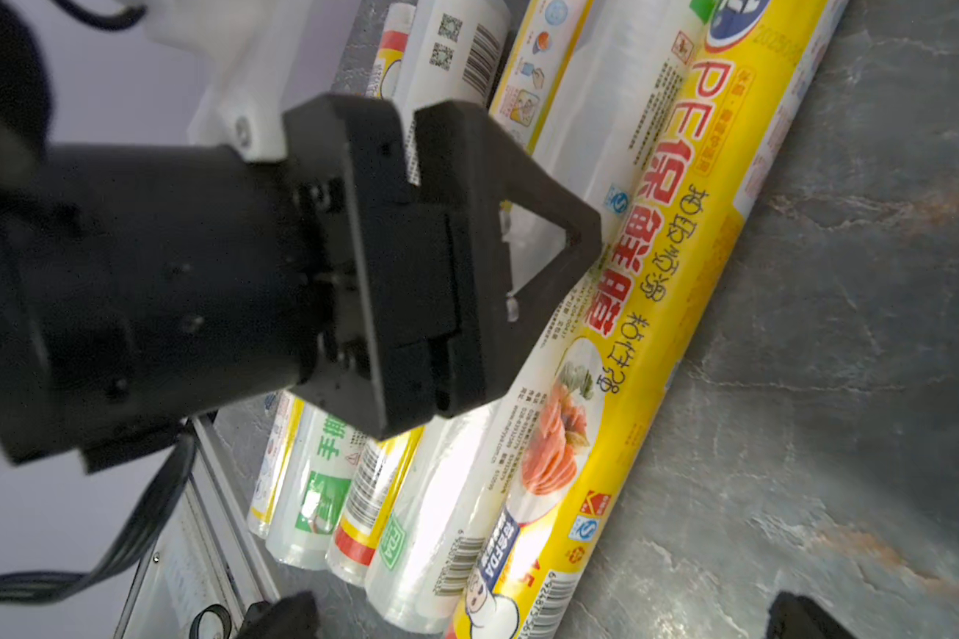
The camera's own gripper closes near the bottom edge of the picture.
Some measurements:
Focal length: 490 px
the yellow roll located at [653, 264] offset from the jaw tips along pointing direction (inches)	3.8
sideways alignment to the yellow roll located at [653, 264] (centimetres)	3.7 right
